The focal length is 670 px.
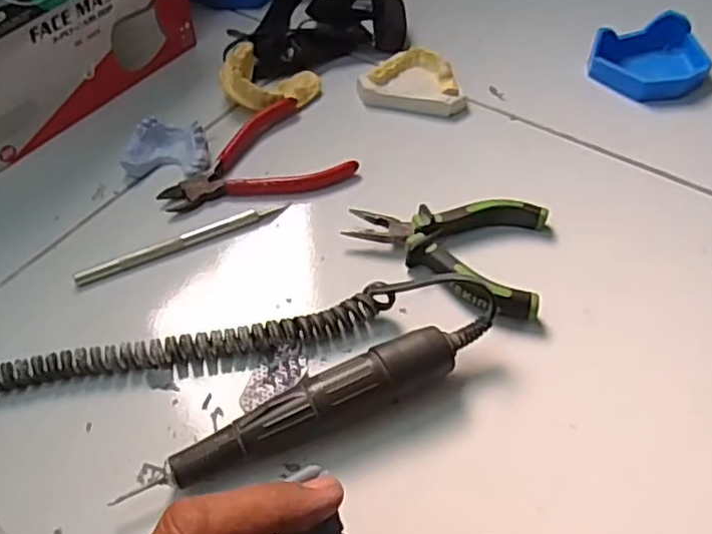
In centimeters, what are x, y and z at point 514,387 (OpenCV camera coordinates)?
(7.9, 6.1, 34.8)

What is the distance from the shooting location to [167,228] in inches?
16.39

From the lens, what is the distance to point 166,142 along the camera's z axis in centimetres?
45.0

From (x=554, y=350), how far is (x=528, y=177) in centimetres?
12.4

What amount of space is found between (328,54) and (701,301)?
0.316 m

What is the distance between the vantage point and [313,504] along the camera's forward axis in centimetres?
20.4

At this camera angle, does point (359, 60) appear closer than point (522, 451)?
No

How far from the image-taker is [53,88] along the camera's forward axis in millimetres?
444

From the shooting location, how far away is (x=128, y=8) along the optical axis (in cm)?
46.7

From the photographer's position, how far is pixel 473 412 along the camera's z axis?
33.8cm

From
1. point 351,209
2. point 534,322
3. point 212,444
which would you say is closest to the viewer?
point 212,444

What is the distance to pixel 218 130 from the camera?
472 millimetres

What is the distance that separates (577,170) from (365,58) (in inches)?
7.30

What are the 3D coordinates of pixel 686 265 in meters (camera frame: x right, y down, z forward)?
(0.187, 0.000, 0.400)

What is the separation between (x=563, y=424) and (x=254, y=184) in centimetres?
23.1

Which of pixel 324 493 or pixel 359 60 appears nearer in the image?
pixel 324 493

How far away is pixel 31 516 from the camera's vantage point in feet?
0.979

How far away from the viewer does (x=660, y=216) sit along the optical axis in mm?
420

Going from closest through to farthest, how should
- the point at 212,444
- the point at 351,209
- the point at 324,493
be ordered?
the point at 324,493
the point at 212,444
the point at 351,209

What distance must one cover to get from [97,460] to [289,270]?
147mm

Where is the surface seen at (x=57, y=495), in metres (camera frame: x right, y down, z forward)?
(-0.141, 0.108, 0.305)
